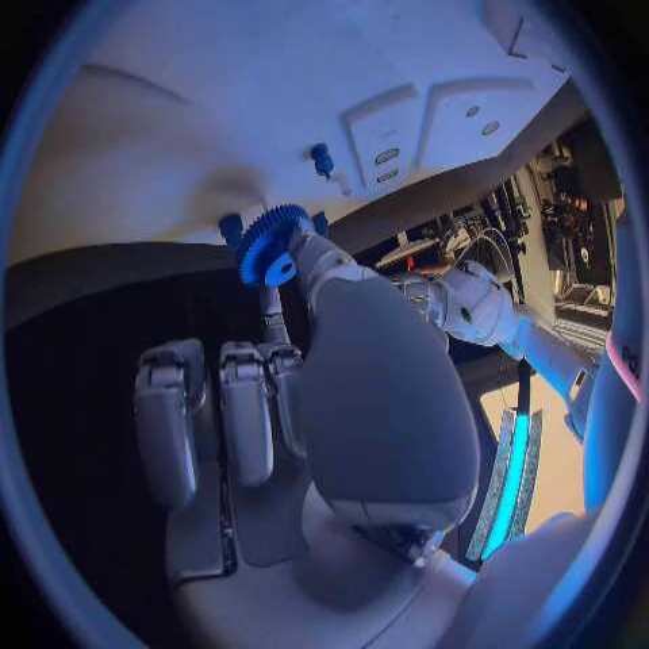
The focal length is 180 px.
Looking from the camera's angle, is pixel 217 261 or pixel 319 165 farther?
pixel 217 261

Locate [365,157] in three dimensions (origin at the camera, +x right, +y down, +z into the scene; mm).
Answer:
(39, -113, 127)

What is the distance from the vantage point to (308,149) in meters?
0.110

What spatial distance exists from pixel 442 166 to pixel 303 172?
186 mm

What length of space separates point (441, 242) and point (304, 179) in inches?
61.18

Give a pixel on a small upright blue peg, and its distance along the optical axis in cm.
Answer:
(323,158), 11.3 cm

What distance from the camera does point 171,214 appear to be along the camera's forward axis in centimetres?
10.0

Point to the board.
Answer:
(203, 110)

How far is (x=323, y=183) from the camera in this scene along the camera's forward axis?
161mm

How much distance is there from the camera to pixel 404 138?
0.112m

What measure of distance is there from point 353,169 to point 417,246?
1.518m

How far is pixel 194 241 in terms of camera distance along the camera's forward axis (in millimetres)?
149

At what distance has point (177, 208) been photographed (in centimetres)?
9.9

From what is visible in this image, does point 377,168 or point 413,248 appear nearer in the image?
point 377,168

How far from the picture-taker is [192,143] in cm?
6.4

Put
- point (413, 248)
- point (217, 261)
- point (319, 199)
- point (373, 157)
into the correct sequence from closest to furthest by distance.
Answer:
point (373, 157) → point (319, 199) → point (217, 261) → point (413, 248)

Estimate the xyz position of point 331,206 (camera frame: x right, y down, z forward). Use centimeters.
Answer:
(1.6, -12.1, 21.5)

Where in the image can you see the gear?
[271,245]

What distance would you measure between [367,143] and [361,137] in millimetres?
11

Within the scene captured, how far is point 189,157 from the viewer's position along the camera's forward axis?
7.0 centimetres
